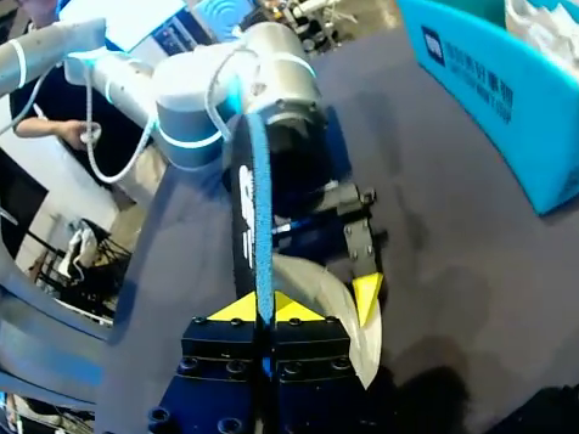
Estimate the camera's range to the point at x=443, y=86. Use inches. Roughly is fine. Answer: about 12 inches
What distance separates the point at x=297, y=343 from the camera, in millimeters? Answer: about 78 millimeters
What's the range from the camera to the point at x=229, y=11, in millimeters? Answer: about 2107 millimeters
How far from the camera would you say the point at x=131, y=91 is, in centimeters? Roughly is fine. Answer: about 32 centimeters
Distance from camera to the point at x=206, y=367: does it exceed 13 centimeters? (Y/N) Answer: N
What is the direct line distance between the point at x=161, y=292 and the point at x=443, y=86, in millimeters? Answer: about 549 millimeters
